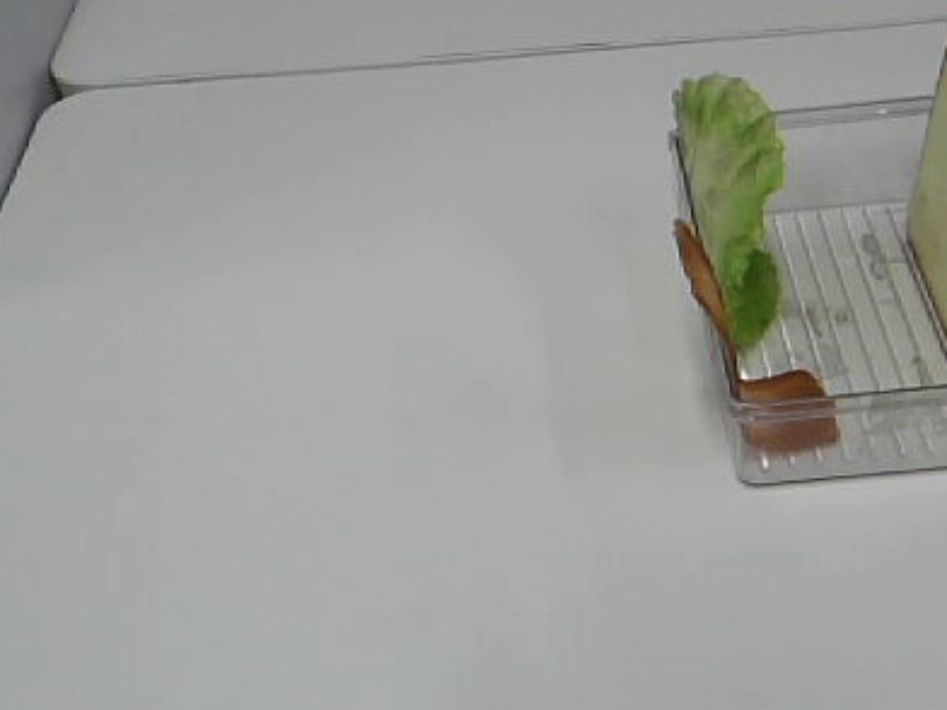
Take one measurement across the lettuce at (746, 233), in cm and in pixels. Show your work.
True size: about 10.7 cm
Opposite edges: (720, 76), (763, 333)
Size in the image = sqrt((763 - 720)^2 + (333 - 76)^2) = 261 px
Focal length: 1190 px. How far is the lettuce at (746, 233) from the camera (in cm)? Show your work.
Depth = focal length * true size / size in the image = 1190 * 10.7 / 261 = 48.8 cm
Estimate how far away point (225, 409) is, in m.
0.51
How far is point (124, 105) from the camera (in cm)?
67.0
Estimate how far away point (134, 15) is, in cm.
73.6
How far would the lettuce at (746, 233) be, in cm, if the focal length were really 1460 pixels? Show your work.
Depth = focal length * true size / size in the image = 1460 * 10.7 / 261 = 59.9 cm
